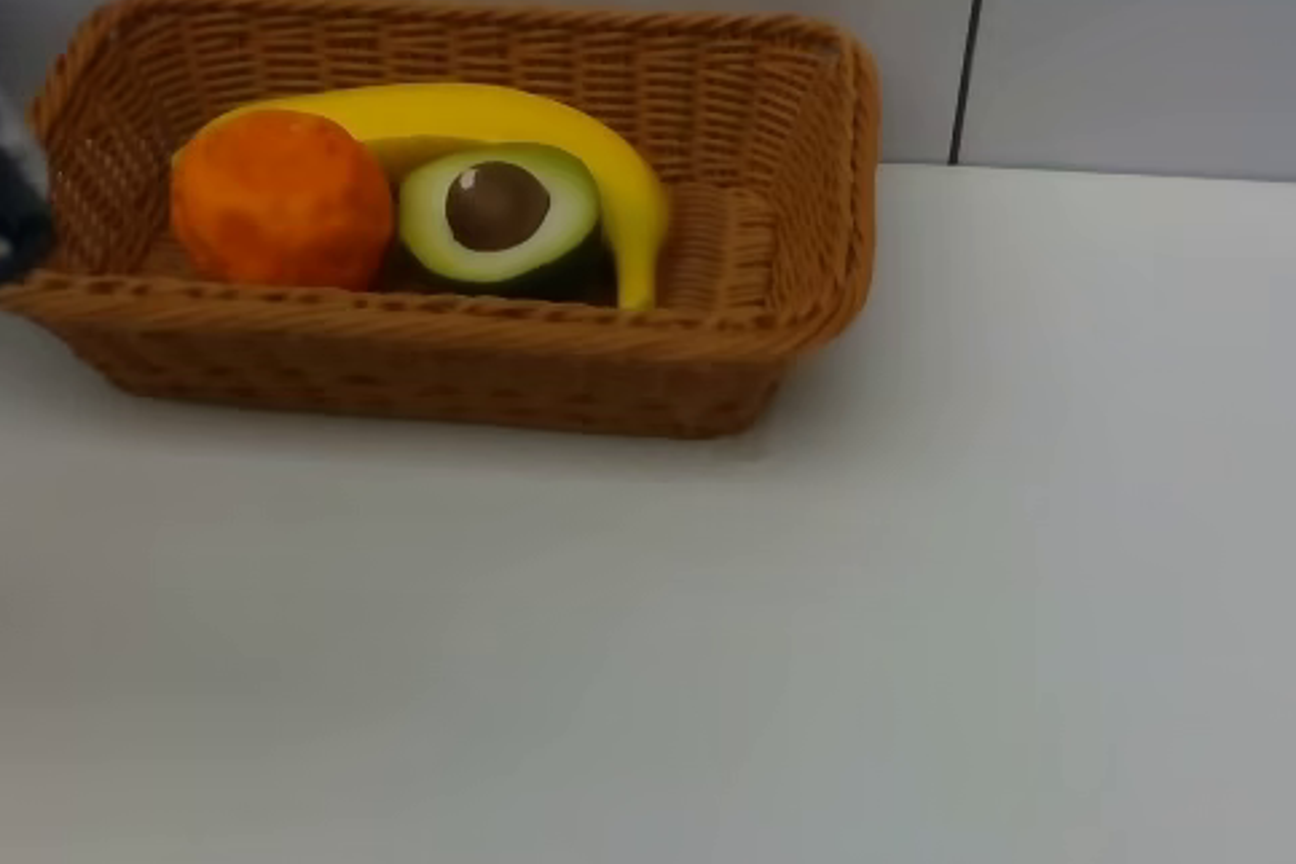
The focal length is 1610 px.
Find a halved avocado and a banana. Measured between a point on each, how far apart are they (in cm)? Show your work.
Halved avocado: pixel (497, 221), depth ~ 55.6 cm
Banana: pixel (409, 127), depth ~ 60.1 cm
Offset across the image ~ 5.9 cm
Depth offset = 60.1 - 55.6 = 4.5 cm
Straight-line distance = sqrt(offset across the image**2 + depth offset**2) = sqrt(5.9**2 + 4.5**2) = 7.4 cm
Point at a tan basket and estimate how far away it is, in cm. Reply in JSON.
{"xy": [749, 108], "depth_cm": 63.3}
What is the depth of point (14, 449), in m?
0.560
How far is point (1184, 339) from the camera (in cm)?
60.2
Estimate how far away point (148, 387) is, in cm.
56.3
